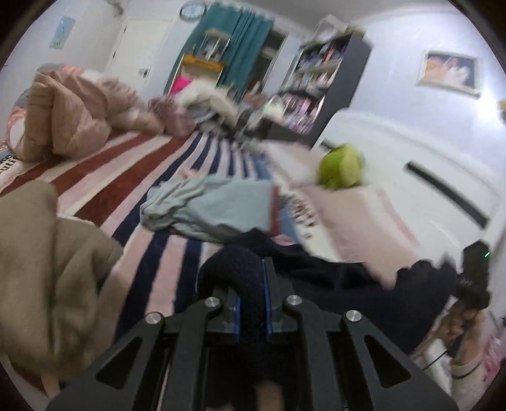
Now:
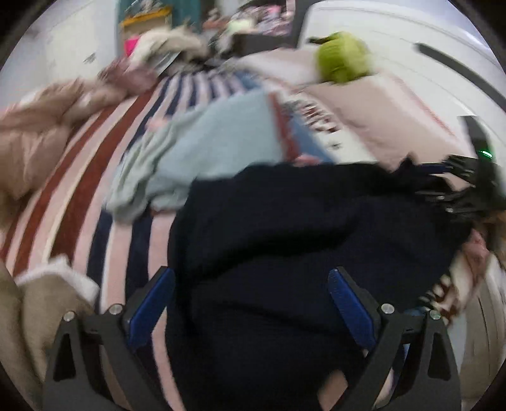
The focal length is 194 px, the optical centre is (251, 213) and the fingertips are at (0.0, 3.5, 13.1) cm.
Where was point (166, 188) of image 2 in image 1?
[188, 220]
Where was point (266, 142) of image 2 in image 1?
[261, 218]
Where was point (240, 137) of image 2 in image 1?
[245, 208]
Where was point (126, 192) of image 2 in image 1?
[162, 209]
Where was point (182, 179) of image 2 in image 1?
[200, 219]
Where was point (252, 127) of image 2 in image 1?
[254, 204]
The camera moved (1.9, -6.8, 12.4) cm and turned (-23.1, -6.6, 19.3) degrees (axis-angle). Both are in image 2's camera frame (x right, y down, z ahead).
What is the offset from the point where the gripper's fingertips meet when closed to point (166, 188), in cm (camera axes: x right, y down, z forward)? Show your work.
Match in image 1: (188, 220)
Lens distortion: too large to triangulate
Depth by eye ≈ 24.8 cm
Right of the camera ≈ -11.8 cm
Down from the camera ≈ -3.5 cm
Offset = (right, down, depth) − fingertips = (-11.8, -3.5, 24.8) − (0.0, 3.5, 13.1) = (-11.8, -7.0, 11.7) cm
Between the fingers? no
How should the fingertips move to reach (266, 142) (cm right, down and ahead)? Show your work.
Match in image 1: (261, 218)
Lens distortion: too large to triangulate
Depth by eye ≈ 25.2 cm
Right of the camera ≈ 2.0 cm
Down from the camera ≈ -9.6 cm
Offset = (right, down, depth) − fingertips = (2.0, -9.6, 25.2) − (0.0, 3.5, 13.1) = (2.0, -13.1, 12.1) cm
Between the fingers? no
